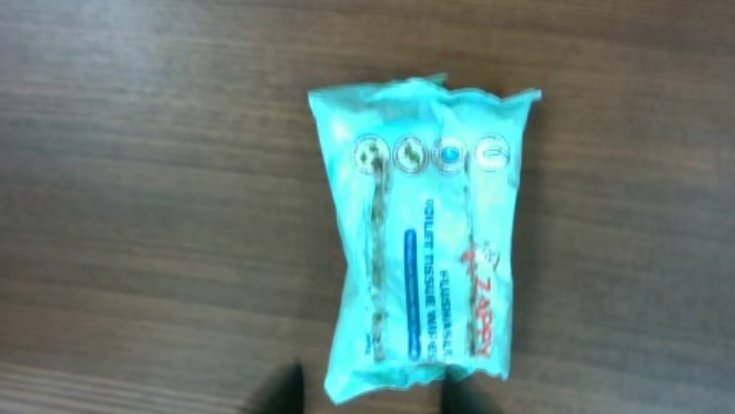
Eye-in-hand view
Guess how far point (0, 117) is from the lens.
About 22.4 cm.
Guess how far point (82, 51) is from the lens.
About 21.3 cm.
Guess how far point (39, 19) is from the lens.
About 21.2 cm.
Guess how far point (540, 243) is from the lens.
About 21.2 cm.
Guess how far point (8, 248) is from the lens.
About 23.8 cm.
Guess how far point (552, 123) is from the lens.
About 20.1 cm.
